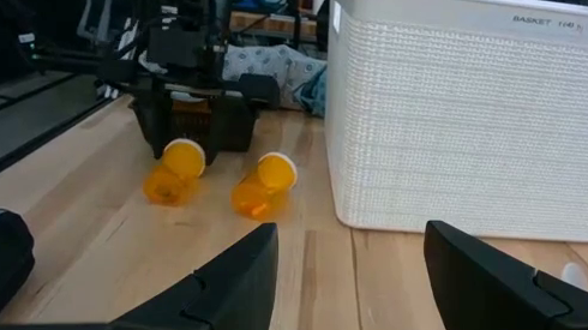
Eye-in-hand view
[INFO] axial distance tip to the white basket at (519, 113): 22 cm.
